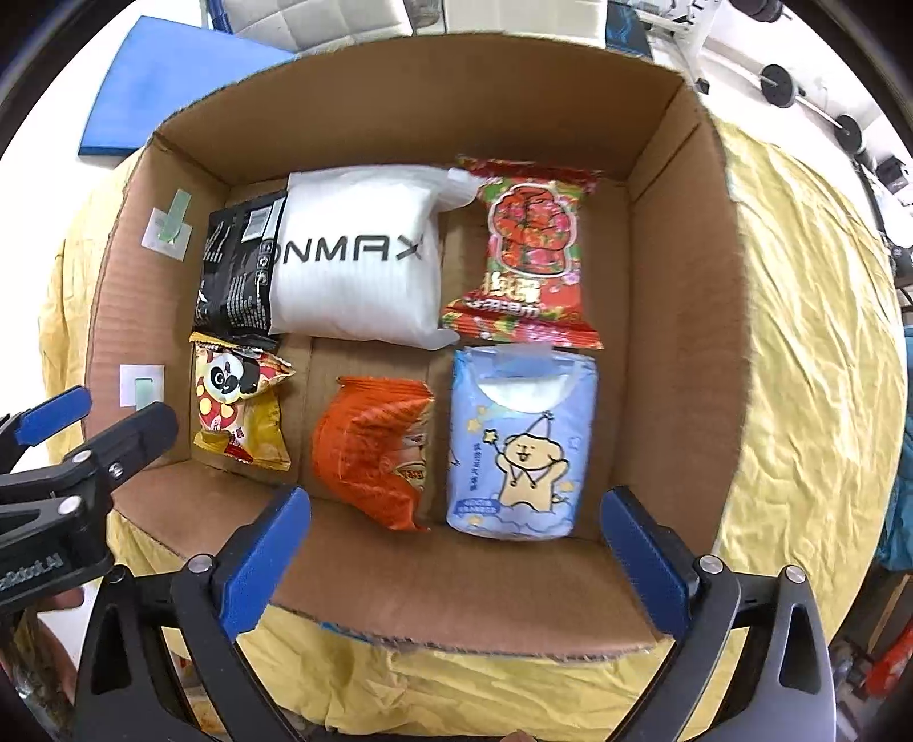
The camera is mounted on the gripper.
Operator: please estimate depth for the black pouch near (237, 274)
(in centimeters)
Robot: 20 centimeters
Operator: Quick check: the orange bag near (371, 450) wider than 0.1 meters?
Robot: no
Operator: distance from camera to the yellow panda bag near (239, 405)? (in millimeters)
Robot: 173 millimeters
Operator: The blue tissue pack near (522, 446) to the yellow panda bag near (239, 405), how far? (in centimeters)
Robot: 16 centimeters
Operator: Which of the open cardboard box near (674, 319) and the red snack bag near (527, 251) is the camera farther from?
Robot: the red snack bag
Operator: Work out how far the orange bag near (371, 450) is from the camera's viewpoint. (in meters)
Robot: 0.16 meters
